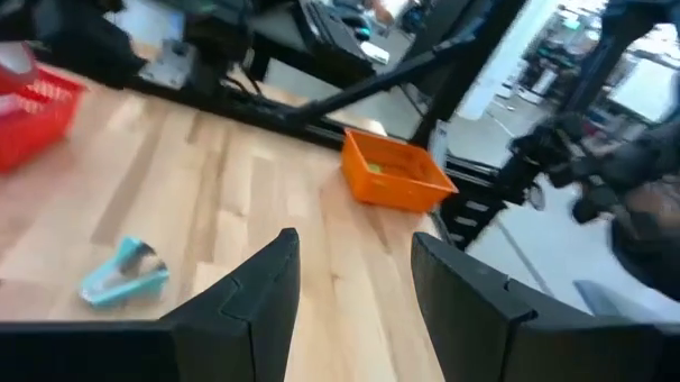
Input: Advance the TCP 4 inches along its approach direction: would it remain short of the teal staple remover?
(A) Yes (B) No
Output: (A) Yes
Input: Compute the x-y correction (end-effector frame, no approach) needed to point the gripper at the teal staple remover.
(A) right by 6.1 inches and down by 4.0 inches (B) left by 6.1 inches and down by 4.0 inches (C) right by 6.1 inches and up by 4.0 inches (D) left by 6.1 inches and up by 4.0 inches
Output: (B) left by 6.1 inches and down by 4.0 inches
